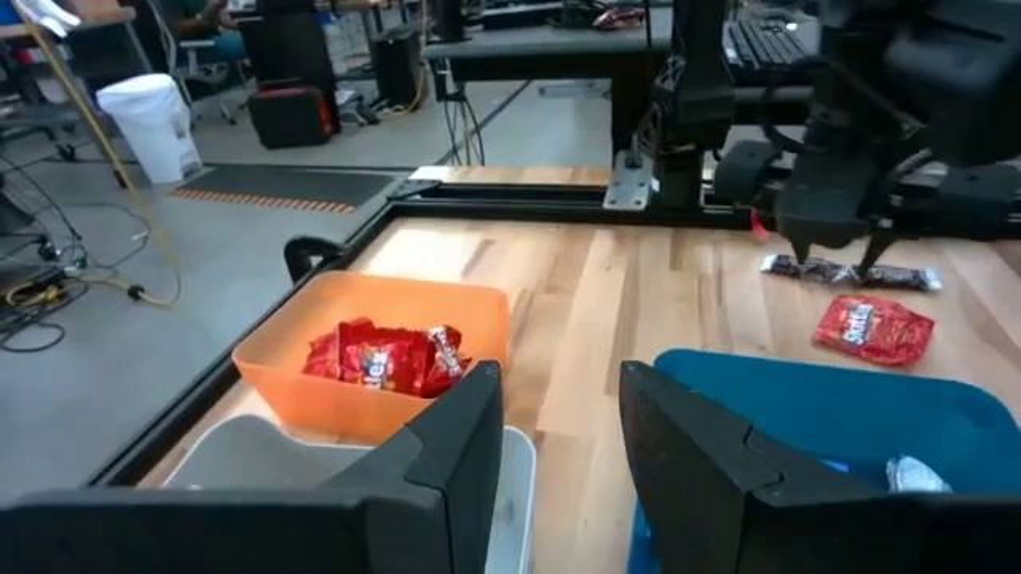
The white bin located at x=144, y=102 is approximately 42.6 centimetres in width.
